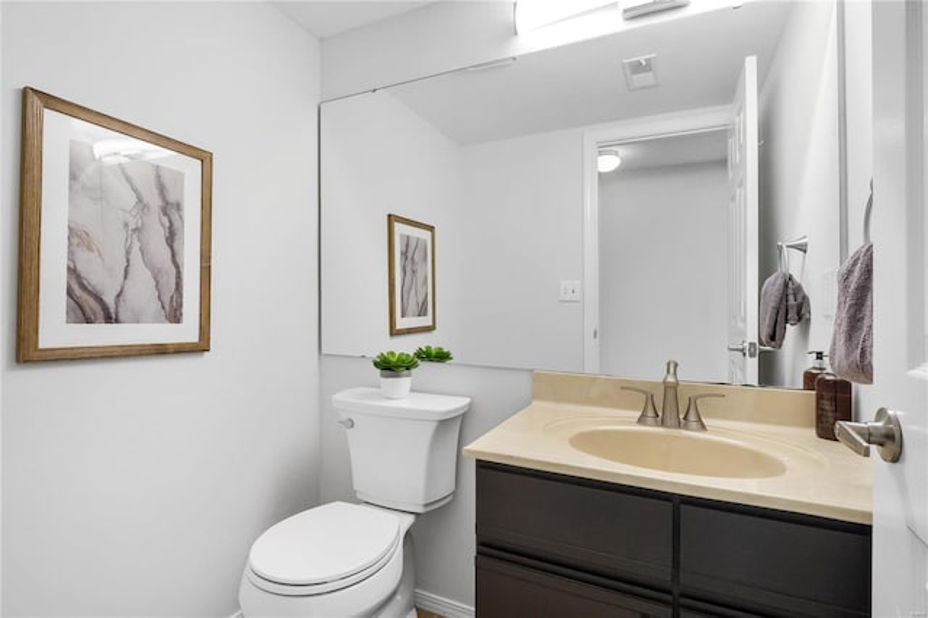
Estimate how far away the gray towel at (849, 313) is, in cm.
74.4
